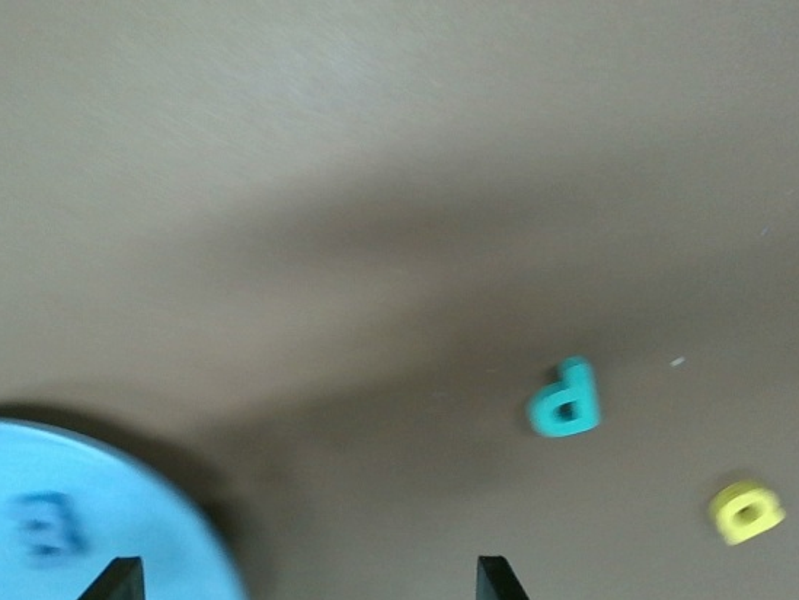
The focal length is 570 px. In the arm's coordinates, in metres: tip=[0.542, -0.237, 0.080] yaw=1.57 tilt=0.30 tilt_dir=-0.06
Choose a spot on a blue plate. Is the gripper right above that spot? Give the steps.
Blue plate: pixel (2, 516)
Going straight down, the gripper lands at: (327, 421)
Error right in the image ≈ -0.151 m
Error up in the image ≈ -0.044 m
Image right, in the arm's axes = (cos(yaw), sin(yaw)) = (cos(1.57), sin(1.57)) = (0.001, 1.000)
Image up, in the arm's axes = (-sin(yaw), cos(yaw)) = (-1.000, 0.001)
Move = error right * image right + error up * image up = -0.151 * (0.001, 1.000) + (-0.044) * (-1.000, 0.001) = (0.044, -0.151) m
Target = tip + move = (0.542, -0.237) + (0.044, -0.151) = (0.586, -0.388) m
Length of the move = sqrt(0.044^2 + (-0.151)^2) = 0.157 m
Lined up (within 0.02 m)? 0.157 >= 0.02, so no
